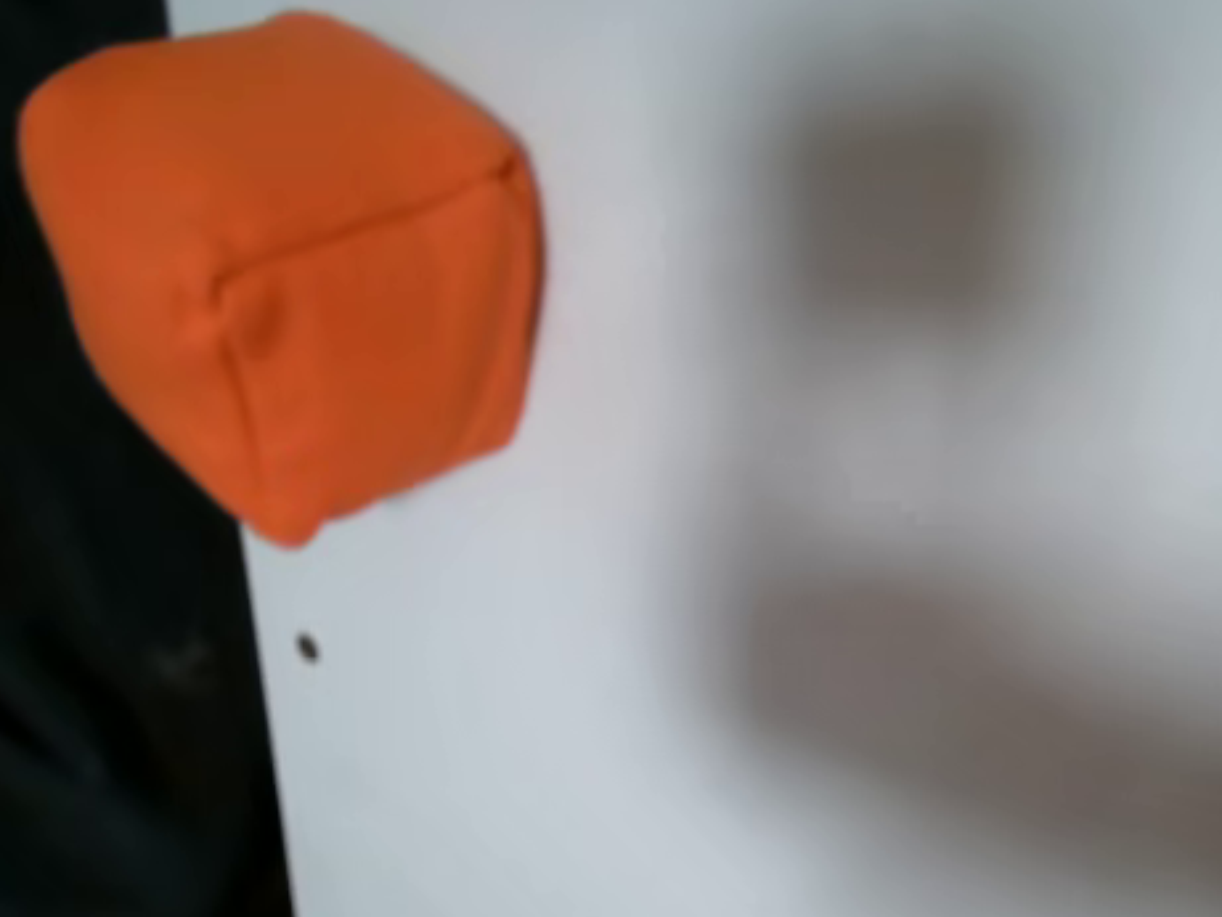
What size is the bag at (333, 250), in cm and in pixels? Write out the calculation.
Real size: about 8.0 cm
Edges: (80, 341), (534, 178)
Apparent size = sqrt((534 - 80)^2 + (341 - 178)^2) = 482 px
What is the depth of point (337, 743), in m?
0.243
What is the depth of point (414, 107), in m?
0.145
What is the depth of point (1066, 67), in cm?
11.5
